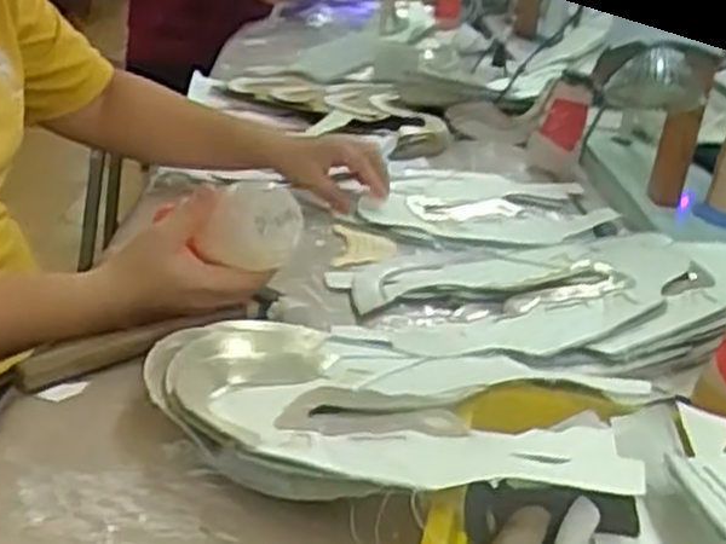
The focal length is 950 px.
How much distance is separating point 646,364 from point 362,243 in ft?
1.010

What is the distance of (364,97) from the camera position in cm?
117.4

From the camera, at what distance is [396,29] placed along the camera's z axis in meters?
1.500

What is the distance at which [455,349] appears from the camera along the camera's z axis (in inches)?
26.29

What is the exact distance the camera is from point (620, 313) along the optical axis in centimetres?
69.4

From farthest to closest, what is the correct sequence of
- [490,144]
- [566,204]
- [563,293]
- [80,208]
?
1. [80,208]
2. [490,144]
3. [566,204]
4. [563,293]

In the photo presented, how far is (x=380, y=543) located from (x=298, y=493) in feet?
0.181

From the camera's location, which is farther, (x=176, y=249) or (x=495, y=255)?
(x=495, y=255)

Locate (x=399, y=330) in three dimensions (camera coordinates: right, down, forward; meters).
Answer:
(0.028, 0.045, 0.723)

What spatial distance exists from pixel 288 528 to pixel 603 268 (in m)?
0.369

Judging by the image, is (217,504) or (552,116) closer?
(217,504)

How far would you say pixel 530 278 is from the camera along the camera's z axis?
0.765 metres

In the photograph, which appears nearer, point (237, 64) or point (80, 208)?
point (237, 64)

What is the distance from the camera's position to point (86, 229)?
215.3cm

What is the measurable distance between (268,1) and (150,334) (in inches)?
38.30

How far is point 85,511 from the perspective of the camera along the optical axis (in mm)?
516

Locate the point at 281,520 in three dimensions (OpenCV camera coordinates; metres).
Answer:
(-0.044, 0.134, 0.513)

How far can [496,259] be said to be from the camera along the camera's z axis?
806 mm

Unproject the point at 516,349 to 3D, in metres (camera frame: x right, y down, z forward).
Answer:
(0.107, 0.055, 0.660)

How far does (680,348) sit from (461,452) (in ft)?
0.762

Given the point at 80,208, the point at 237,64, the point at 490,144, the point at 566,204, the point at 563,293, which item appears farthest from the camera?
the point at 80,208

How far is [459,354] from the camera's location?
659 millimetres

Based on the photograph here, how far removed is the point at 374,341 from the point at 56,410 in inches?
8.66
